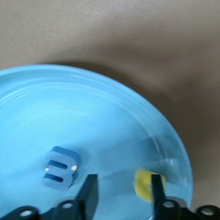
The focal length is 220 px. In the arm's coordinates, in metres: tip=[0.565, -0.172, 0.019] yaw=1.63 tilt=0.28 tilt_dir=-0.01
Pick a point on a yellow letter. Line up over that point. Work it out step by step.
Yellow letter: at (145, 185)
Spot straight below the gripper: (125, 171)
Offset right in the image ~ 0.016 m
Offset up in the image ~ -0.011 m
Image right, in the arm's axes = (cos(yaw), sin(yaw)) = (cos(1.63), sin(1.63)) = (-0.059, 0.998)
Image up, in the arm's axes = (-sin(yaw), cos(yaw)) = (-0.998, -0.059)
Move = offset right * image right + offset up * image up = 0.016 * (-0.059, 0.998) + (-0.011) * (-0.998, -0.059) = (0.010, 0.017) m
Target = tip + move = (0.565, -0.172) + (0.010, 0.017) = (0.575, -0.155) m
Distance to move = sqrt(0.010**2 + 0.017**2) = 0.01972 m
Lined up to begin with (within 0.02 m)? 0.01972 < 0.02, so yes
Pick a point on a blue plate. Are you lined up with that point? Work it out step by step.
Blue plate: at (5, 112)
Spot straight below the gripper: (125, 171)
Offset right in the image ~ -0.088 m
Offset up in the image ~ 0.053 m
Image right, in the arm's axes = (cos(yaw), sin(yaw)) = (cos(1.63), sin(1.63)) = (-0.059, 0.998)
Image up, in the arm's axes = (-sin(yaw), cos(yaw)) = (-0.998, -0.059)
Move = offset right * image right + offset up * image up = -0.088 * (-0.059, 0.998) + 0.053 * (-0.998, -0.059) = (-0.048, -0.091) m
Target = tip + move = (0.565, -0.172) + (-0.048, -0.091) = (0.517, -0.263) m
Distance to move = sqrt((-0.048)**2 + (-0.091)**2) = 0.103 m
Lined up (within 0.02 m)? 0.103 >= 0.02, so no
